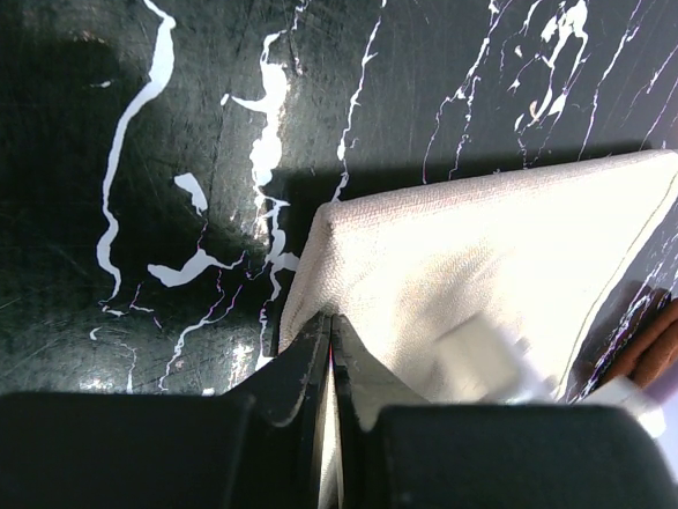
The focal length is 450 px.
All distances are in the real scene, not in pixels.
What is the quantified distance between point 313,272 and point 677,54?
21.7 cm

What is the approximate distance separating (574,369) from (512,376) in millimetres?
296

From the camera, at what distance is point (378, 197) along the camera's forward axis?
13.3 centimetres

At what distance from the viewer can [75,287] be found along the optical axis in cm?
9.7

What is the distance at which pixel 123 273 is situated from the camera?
0.102 m

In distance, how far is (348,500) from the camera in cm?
6.3

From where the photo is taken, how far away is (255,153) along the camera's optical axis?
10.8cm

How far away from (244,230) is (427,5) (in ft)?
0.246

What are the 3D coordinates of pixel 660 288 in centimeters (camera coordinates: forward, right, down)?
(45.1, 32.3, 3.4)

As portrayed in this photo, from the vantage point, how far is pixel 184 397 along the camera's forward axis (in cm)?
3.3

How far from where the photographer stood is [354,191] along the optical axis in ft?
0.438

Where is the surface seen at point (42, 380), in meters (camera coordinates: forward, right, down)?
(0.103, -0.069, 0.029)

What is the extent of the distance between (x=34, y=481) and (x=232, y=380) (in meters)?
0.116

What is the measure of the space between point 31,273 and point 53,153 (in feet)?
0.085

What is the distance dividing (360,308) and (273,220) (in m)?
0.044

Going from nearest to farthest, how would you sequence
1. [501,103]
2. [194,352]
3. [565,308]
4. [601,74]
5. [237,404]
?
[237,404] < [194,352] < [501,103] < [601,74] < [565,308]

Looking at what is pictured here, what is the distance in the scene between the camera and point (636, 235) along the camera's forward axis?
0.947 feet

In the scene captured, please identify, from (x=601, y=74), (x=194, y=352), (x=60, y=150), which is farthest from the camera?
(x=601, y=74)

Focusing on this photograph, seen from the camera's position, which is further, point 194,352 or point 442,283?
point 442,283

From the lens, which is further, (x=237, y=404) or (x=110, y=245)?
(x=110, y=245)

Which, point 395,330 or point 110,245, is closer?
point 110,245

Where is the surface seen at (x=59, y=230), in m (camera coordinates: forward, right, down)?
(0.090, -0.056, -0.005)

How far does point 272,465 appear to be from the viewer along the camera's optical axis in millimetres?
43
